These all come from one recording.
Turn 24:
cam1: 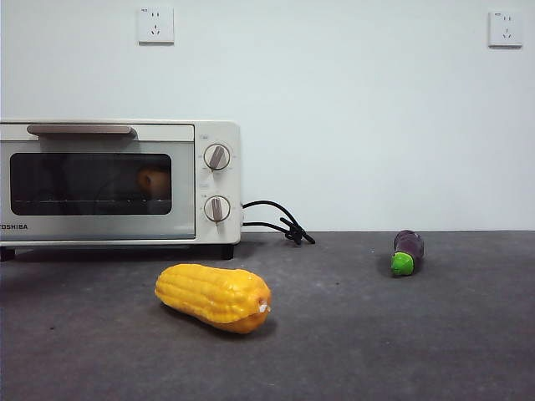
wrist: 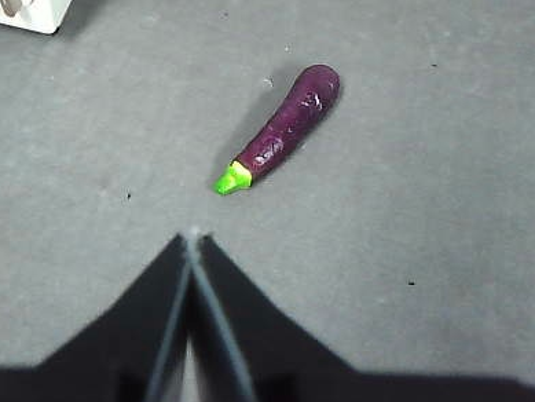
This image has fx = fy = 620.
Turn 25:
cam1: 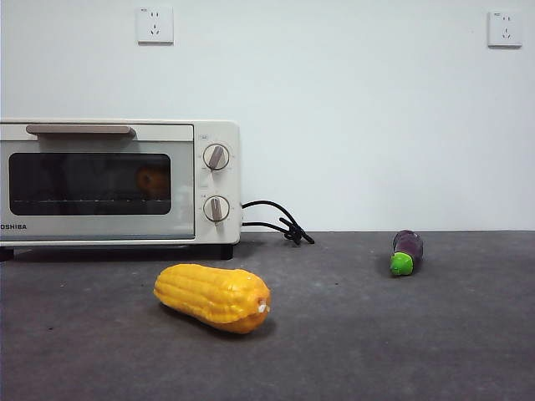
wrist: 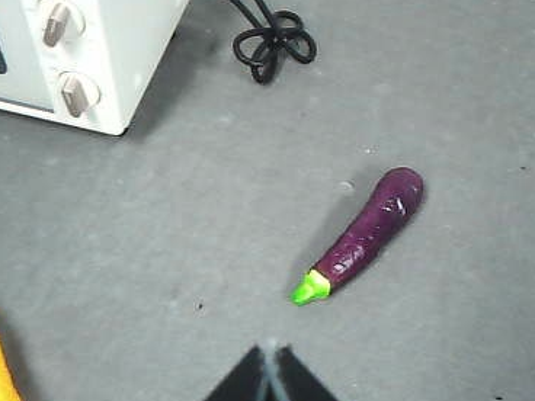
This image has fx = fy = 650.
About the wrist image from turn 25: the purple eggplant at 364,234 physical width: 1.4 inches
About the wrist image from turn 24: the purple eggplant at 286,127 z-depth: 21.6 inches
